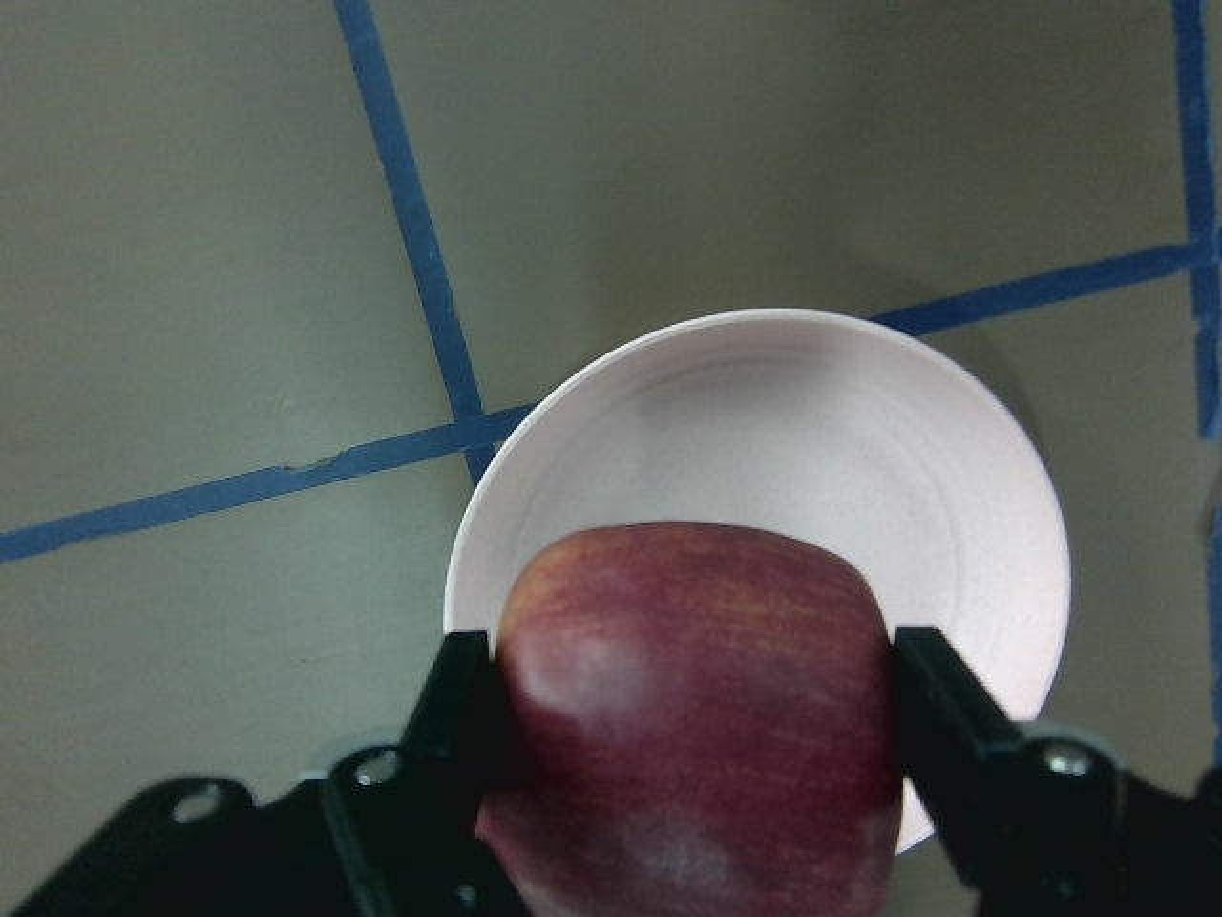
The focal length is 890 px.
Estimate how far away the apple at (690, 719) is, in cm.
14.2
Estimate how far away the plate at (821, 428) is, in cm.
27.4
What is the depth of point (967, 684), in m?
0.13
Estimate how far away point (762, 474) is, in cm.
29.1
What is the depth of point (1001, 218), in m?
0.28
